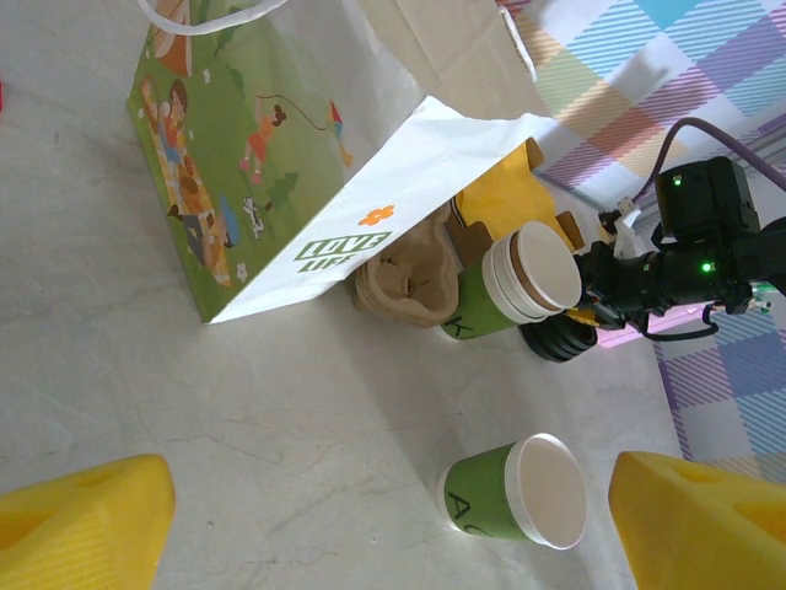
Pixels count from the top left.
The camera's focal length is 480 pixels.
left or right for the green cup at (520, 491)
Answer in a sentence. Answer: With respect to the fingers, the green cup at (520, 491) is located on the right.
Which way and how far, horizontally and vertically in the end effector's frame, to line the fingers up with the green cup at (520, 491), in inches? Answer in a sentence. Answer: The in-plane displacement from the gripper axis to the green cup at (520, 491) amounts to 4.0 inches to the right and 8.6 inches down.
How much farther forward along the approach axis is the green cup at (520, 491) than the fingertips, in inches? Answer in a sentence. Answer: The forward distance from the fingertips along the gripper's axis to the green cup at (520, 491) is 7.6 inches.
